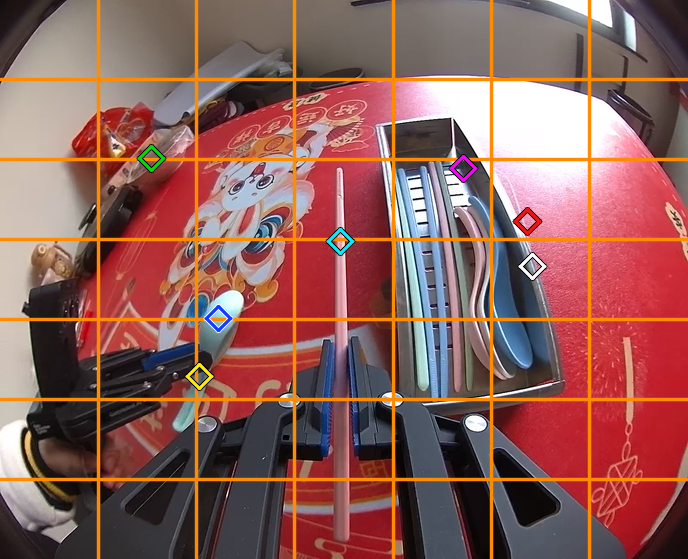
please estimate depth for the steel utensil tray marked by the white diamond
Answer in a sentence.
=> The steel utensil tray marked by the white diamond sits 0.136 meters from the camera.
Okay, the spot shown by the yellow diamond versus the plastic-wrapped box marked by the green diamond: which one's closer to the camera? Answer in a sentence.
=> Checking the spot shown by the yellow diamond against the plastic-wrapped box marked by the green diamond, the one with less depth is the spot shown by the yellow diamond.
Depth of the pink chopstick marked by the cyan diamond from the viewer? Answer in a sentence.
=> The distance from the camera to the pink chopstick marked by the cyan diamond is 0.168 meters.
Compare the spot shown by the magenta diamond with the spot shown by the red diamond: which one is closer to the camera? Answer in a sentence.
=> Looking at the spot shown by the magenta diamond and the spot shown by the red diamond, the camera sits closer to the spot shown by the red diamond.
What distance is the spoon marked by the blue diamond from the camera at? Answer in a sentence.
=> The camera sees the spoon marked by the blue diamond at a depth of 0.216 meters.
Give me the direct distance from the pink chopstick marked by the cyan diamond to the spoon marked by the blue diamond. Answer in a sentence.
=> Between the pink chopstick marked by the cyan diamond and the spoon marked by the blue diamond, the distance is 0.130 meters.
